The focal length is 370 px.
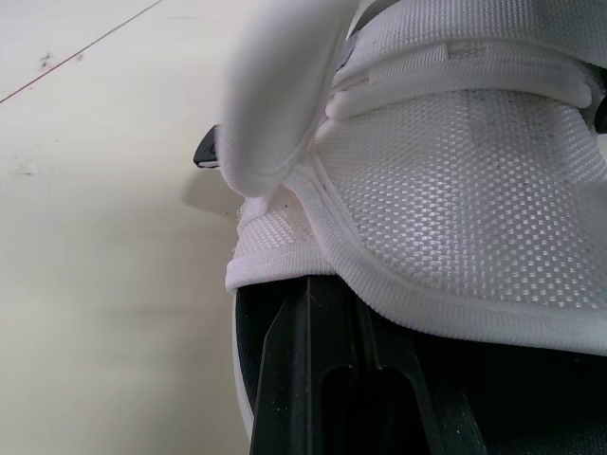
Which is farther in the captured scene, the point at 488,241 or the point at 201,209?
the point at 201,209

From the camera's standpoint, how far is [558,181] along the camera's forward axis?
0.070m

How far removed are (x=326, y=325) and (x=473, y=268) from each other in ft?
0.086

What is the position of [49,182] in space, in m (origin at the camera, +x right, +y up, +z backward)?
(-0.109, 0.020, -0.157)

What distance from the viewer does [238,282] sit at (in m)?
0.082

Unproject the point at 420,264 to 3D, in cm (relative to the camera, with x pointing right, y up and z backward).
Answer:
(1.9, -0.6, -6.2)

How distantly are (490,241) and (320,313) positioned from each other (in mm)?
32

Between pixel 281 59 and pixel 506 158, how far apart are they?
0.156ft

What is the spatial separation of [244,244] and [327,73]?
4.1cm

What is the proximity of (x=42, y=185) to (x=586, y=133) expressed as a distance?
0.615 ft

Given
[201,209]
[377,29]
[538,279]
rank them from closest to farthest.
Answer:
1. [538,279]
2. [377,29]
3. [201,209]

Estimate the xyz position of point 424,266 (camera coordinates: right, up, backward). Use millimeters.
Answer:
(20, -6, -62)

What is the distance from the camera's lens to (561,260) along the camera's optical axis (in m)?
0.063

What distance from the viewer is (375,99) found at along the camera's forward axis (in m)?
0.082

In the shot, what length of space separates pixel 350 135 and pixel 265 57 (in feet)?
0.079

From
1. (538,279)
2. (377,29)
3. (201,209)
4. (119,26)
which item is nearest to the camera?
(538,279)

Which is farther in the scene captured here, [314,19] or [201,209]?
[201,209]

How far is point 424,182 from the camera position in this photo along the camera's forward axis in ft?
0.232

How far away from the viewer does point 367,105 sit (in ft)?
0.271

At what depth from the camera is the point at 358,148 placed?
3.13 inches

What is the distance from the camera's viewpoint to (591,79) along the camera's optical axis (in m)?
0.077

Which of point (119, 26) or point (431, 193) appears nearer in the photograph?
point (431, 193)

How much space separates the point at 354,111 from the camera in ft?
0.275
